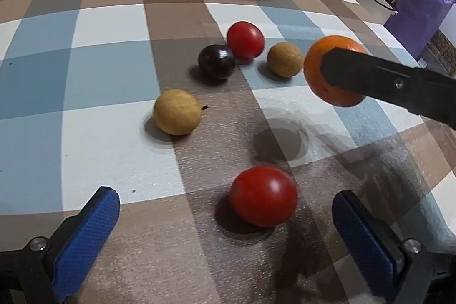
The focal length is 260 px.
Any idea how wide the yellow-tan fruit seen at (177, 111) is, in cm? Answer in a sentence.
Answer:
The physical width of the yellow-tan fruit seen at (177, 111) comes out to 2.7cm.
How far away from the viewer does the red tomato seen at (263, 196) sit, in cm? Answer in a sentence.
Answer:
The red tomato seen at (263, 196) appears at a camera distance of 10.9cm.
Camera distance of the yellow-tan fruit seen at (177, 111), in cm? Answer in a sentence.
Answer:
Relative to the camera, the yellow-tan fruit seen at (177, 111) sits at a depth of 13.3cm.
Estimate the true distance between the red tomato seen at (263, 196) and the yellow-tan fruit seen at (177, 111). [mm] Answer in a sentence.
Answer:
The straight-line distance between the red tomato seen at (263, 196) and the yellow-tan fruit seen at (177, 111) is 61mm.
